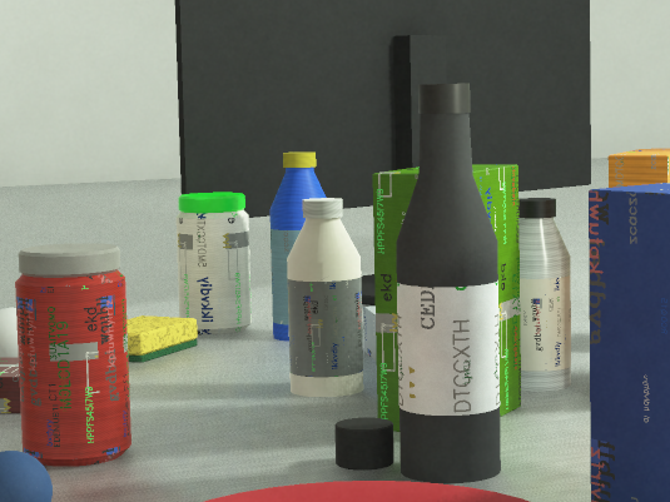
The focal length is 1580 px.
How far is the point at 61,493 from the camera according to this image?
921 millimetres

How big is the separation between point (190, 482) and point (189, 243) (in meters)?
0.56

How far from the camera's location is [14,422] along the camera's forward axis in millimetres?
1119

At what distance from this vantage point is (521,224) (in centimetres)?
118.4

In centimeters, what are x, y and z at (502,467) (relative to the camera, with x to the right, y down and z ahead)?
(10.1, 13.1, 95.3)

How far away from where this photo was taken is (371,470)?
0.96 metres

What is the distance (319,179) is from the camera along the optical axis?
1.65 meters

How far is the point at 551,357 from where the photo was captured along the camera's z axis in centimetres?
117.8

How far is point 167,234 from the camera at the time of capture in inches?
97.13

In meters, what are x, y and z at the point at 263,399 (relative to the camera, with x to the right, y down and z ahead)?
(-0.053, 0.110, 1.174)

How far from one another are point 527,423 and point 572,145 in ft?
2.94

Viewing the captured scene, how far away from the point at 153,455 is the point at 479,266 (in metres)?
0.25

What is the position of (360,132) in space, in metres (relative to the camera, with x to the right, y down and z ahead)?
(0.027, -0.126, 1.680)

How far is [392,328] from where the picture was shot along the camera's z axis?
105.0 centimetres

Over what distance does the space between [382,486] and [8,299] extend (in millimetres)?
980

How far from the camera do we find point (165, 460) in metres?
1.00
